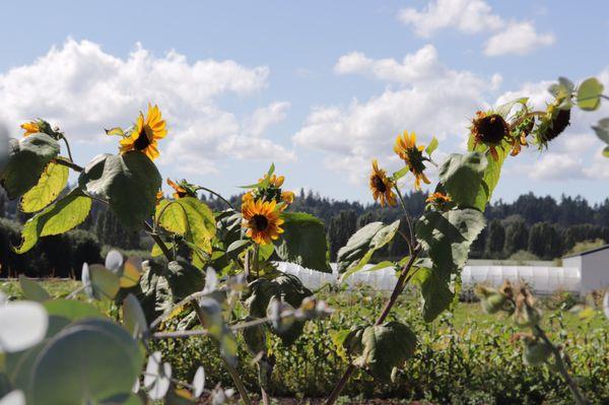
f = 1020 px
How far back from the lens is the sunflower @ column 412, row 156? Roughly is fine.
2.2 metres.
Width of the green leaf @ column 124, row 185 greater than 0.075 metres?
Yes.
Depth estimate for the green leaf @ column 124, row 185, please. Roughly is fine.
1.8 metres.
